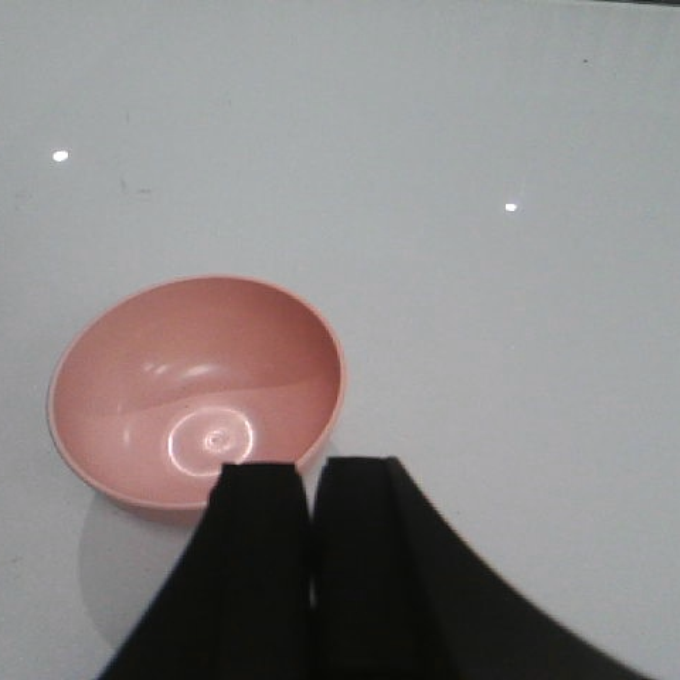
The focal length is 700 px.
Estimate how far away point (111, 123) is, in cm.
59.0
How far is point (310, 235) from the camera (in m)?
0.479
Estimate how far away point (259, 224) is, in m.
0.490
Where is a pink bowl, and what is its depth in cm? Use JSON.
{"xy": [200, 374], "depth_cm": 37.2}
